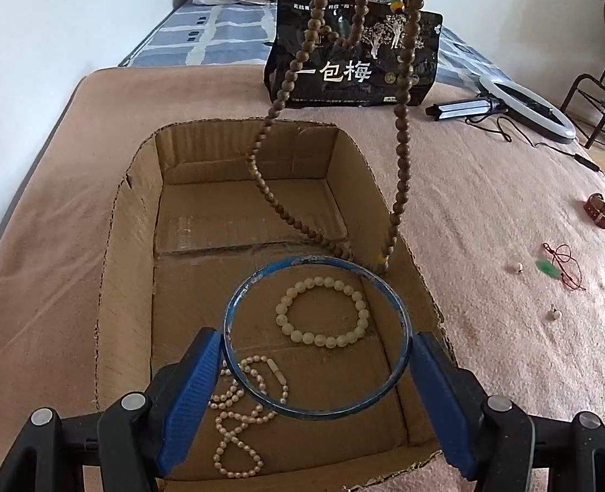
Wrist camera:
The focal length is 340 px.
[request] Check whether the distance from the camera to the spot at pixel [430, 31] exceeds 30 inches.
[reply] Nope
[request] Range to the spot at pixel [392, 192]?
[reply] 13.0 inches
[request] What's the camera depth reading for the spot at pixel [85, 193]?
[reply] 10.9 inches
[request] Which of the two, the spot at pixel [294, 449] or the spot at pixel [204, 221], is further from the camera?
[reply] The spot at pixel [204, 221]
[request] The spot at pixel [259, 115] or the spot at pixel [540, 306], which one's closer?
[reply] The spot at pixel [540, 306]
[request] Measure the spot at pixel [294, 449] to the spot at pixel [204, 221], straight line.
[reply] 7.2 inches
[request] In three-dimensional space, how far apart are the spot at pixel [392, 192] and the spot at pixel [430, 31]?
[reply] 10.4 inches
